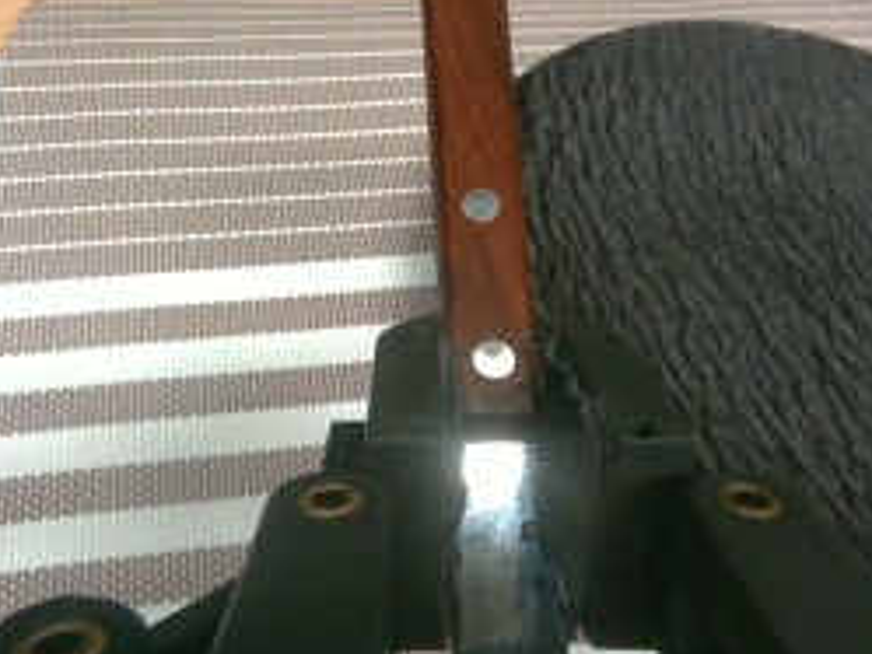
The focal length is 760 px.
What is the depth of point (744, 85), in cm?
24.8
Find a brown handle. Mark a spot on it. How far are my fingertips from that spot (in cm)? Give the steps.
Where the fingertips would meet: pixel (488, 407), depth ≈ 11.4 cm
Brown handle: pixel (467, 33), depth ≈ 11.8 cm
Forward = object depth - fingertip depth = 11.8 - 11.4 = 0.4 cm
Right of the fingertips ≈ -0.3 cm
Down from the fingertips ≈ -5.8 cm
Straight-line distance = √(forward² + right² + down²) = √(0.4² + (-0.3)² + (-5.8)²) = 5.8 cm
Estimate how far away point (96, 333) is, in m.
0.20
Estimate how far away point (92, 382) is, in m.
0.19
